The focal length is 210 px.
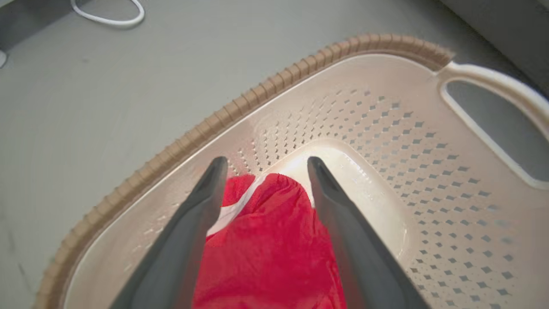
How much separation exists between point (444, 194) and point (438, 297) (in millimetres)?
93

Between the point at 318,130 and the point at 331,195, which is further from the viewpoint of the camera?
the point at 318,130

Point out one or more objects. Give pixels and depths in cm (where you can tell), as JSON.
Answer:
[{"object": "clothing", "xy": [270, 240]}, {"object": "basket", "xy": [300, 68], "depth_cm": 13.8}]

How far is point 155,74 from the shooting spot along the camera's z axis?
0.31 meters

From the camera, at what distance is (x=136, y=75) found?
1.007ft

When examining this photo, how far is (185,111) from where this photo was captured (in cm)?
29.4

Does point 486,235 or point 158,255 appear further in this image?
point 486,235

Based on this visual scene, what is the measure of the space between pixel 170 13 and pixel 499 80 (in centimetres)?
41.5

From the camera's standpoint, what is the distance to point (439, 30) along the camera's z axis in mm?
339

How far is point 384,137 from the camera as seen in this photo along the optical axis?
0.22 meters

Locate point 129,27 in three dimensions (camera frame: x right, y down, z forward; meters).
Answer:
(-0.233, -0.193, 0.327)

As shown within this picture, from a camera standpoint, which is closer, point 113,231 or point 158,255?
point 158,255

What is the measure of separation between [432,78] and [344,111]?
3.17 inches

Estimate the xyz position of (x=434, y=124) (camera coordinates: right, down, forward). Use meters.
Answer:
(0.132, -0.019, 0.169)

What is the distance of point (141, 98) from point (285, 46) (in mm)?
228

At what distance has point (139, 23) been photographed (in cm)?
33.0

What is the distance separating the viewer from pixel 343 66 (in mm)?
155

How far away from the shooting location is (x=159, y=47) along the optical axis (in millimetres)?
319
